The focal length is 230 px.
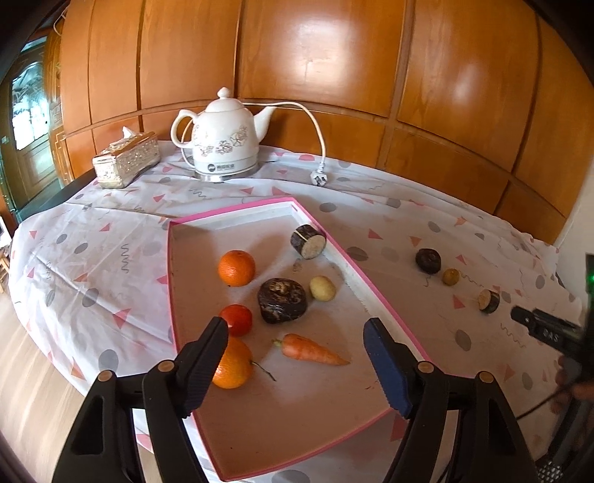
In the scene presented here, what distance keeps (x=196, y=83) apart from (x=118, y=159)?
28.7cm

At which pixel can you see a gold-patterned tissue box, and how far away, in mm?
(126, 160), 397 mm

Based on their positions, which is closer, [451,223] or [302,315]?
[302,315]

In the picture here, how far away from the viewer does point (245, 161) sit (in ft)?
1.415

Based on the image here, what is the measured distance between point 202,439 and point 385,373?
0.395 feet

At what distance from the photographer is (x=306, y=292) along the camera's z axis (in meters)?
0.237

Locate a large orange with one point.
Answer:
(232, 362)

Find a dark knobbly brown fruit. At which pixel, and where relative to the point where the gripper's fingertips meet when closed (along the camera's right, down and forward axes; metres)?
(283, 300), offset (-0.010, 0.002, 0.069)

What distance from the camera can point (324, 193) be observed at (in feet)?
1.274

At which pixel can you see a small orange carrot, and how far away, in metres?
(312, 350), 0.173 metres

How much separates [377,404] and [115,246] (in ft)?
1.272

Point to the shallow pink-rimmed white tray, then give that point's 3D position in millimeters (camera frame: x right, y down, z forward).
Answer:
(375,294), at (78, 34, 210)

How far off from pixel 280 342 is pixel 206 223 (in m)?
0.195

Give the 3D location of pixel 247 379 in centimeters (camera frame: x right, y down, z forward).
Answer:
(-3.5, 8.9, 14.9)

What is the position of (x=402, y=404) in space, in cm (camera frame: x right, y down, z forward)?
(3.6, 4.9, 5.9)

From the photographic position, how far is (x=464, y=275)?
0.300 metres

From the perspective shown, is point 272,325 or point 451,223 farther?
point 451,223

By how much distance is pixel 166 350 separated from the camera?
0.172 m

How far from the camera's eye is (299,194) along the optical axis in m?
0.387

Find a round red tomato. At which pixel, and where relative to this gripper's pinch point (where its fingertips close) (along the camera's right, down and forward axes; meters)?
(237, 320), offset (-0.048, 0.016, 0.051)

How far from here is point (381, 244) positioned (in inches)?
12.66

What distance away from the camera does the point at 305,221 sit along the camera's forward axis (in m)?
0.308

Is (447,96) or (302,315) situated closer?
(302,315)
